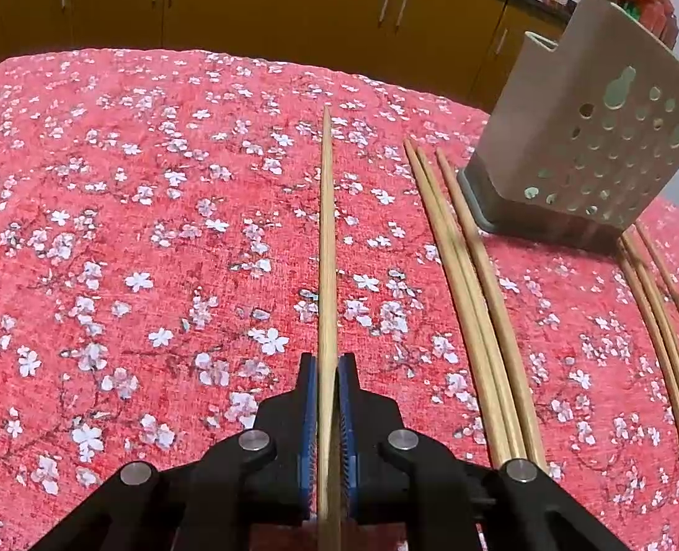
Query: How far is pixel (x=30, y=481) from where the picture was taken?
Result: 3.0 inches
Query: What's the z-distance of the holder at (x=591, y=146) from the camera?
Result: 6.3 inches
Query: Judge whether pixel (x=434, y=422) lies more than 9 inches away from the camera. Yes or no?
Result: no
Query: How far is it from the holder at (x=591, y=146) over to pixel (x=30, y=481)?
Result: 10.9 inches
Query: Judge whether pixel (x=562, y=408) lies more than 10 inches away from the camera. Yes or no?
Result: no
